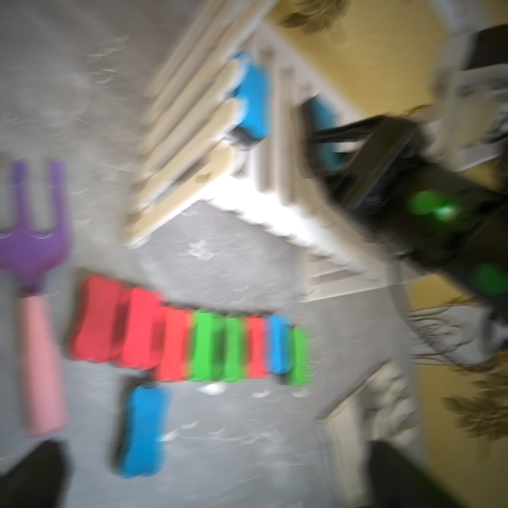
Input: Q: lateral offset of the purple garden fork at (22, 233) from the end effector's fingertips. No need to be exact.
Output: Approximately 16 centimetres to the left.
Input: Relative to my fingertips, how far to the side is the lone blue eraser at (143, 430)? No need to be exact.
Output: For the lone blue eraser at (143, 430): 6 centimetres to the left.
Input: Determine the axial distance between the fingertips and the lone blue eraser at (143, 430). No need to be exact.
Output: Close to 14 centimetres.
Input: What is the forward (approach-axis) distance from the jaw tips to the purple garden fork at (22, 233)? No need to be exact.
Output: Looks like 20 centimetres.
